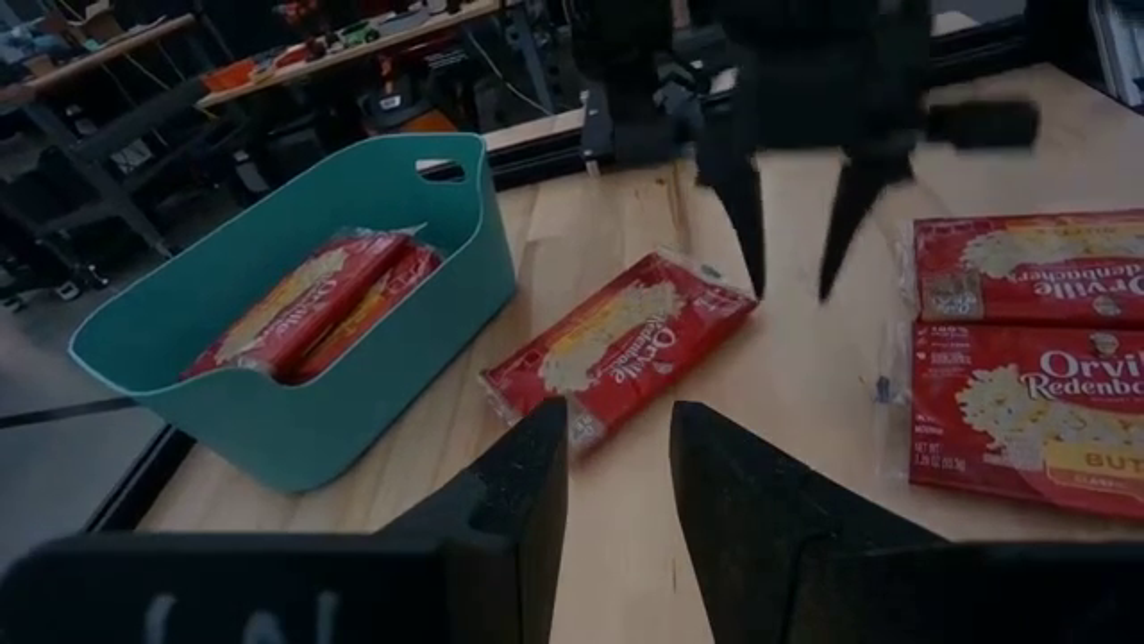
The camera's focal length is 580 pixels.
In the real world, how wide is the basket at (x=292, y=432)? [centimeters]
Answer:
roughly 24.2 cm
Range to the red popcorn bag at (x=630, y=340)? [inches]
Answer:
14.5 in.
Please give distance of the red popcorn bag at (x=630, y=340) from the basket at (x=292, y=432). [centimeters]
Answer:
Just about 20.7 cm.
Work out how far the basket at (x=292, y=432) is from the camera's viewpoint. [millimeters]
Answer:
That's 330 mm.
